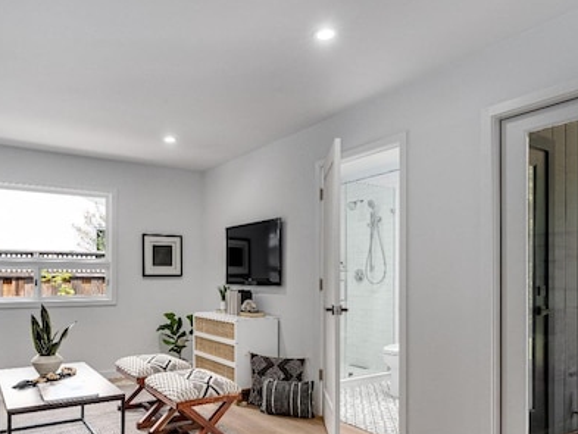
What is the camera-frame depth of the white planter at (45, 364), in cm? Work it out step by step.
Edges: (31, 362), (62, 362)
Real size across the view ≈ 19.8 cm
Size in pixels = 62 − 31 = 31 px
Focal length ≈ 450 px
Depth = focal length × real size / size in pixels = 450 × 19.8 / 31 = 287.4 cm
